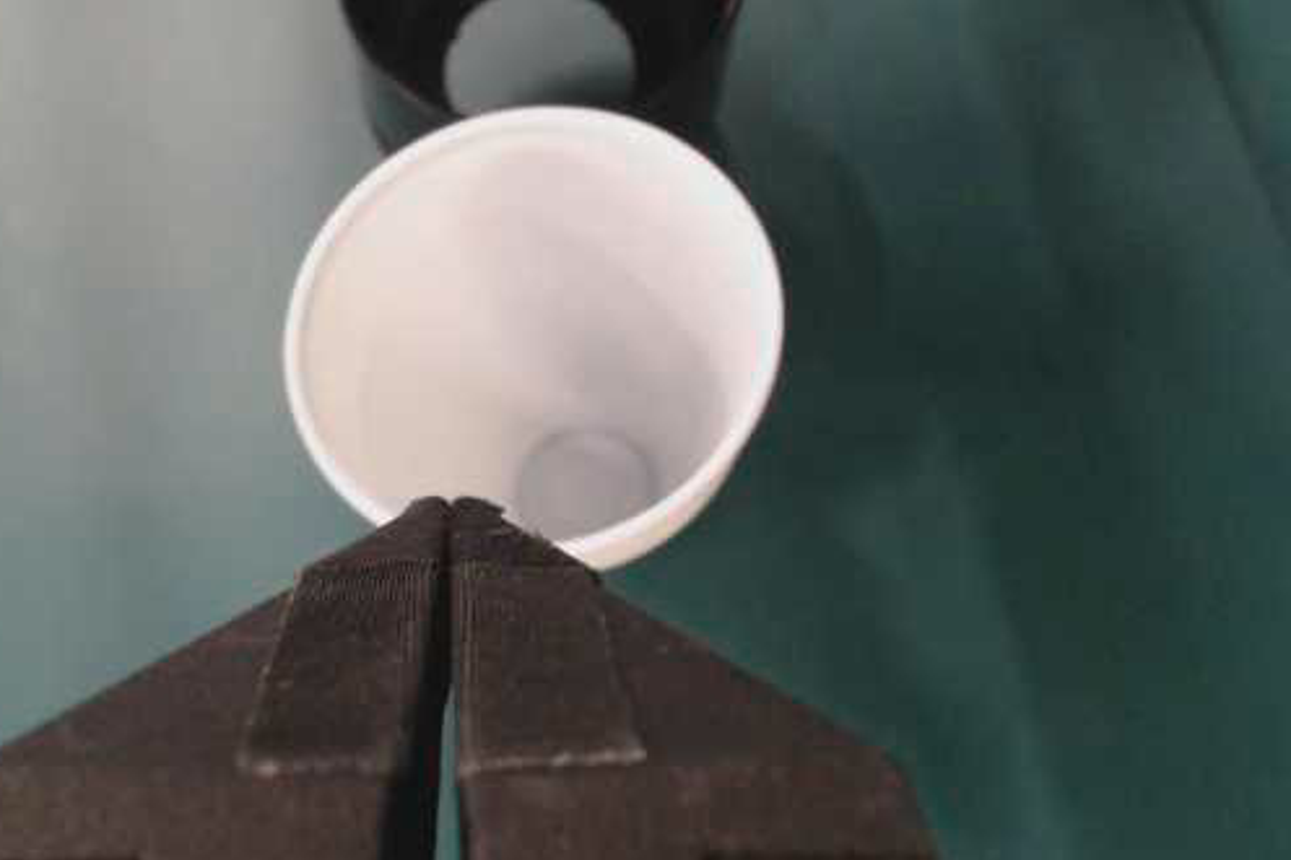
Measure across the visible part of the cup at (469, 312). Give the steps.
Actual size ~ 8.1 cm
Opposite edges: (297, 277), (775, 376)
Size in pixels = sqrt((775 - 297)**2 + (376 - 277)**2) = 488 px
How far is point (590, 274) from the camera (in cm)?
31.1
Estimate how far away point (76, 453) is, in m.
0.361
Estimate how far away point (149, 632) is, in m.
0.344
